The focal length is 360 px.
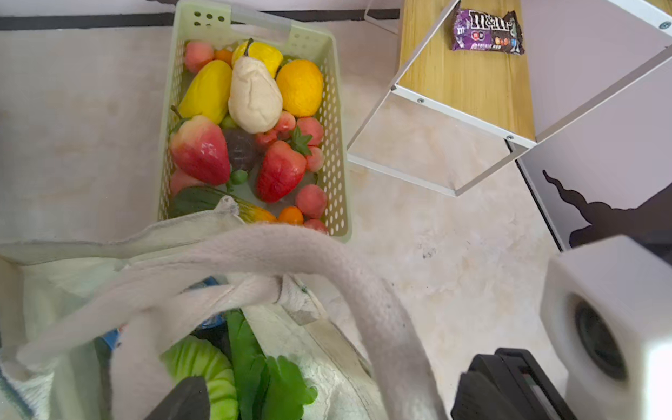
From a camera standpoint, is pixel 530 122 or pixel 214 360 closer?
pixel 214 360

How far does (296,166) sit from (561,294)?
0.379 metres

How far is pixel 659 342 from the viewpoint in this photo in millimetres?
70

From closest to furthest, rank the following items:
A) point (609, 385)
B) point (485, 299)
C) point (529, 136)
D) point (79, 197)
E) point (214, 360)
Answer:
point (609, 385) → point (214, 360) → point (79, 197) → point (529, 136) → point (485, 299)

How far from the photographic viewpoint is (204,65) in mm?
469

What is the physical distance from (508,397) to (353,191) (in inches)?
15.92

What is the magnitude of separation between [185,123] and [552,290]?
368 millimetres

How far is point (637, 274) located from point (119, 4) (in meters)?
0.628

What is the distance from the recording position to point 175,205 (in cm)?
37.7

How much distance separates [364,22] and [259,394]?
1.941 ft

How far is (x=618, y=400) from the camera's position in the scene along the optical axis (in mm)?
84

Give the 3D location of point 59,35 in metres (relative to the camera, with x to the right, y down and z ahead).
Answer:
(-0.356, -0.209, 0.447)

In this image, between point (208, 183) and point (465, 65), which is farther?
point (465, 65)

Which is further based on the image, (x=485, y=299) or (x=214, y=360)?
(x=485, y=299)

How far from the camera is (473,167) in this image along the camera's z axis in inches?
24.99

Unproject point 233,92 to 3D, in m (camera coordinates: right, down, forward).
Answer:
(-0.122, -0.132, 0.422)

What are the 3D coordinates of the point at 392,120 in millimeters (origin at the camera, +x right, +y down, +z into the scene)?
(93, -142, 601)

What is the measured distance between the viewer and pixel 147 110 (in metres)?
0.458

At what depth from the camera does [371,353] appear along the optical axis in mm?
101

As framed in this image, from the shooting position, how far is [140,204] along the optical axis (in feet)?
1.380

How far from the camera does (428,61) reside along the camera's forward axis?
1.418 feet

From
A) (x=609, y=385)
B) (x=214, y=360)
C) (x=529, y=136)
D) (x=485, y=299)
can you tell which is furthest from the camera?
(x=485, y=299)

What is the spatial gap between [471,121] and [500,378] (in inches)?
13.63
